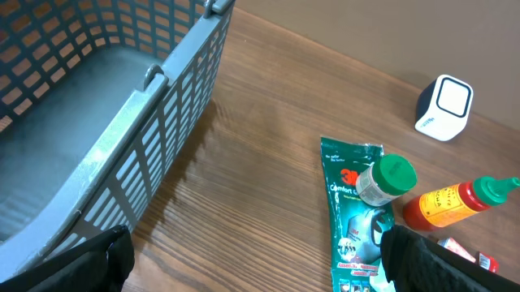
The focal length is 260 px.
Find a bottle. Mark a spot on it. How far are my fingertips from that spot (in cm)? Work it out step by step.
Where the fingertips would meet: pixel (258, 239), depth ≈ 9.5 cm
Bottle: pixel (441, 207), depth ≈ 41.5 cm
Forward = object depth - fingertip depth = 41.5 - 9.5 = 32.0 cm
Right of the fingertips ≈ 28.8 cm
Down from the fingertips ≈ 6.3 cm
Distance = √(forward² + right² + down²) = √(32.0² + 28.8² + 6.3²) = 43.5 cm
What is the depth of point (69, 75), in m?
0.450
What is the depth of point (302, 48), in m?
0.677
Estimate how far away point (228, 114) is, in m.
0.522
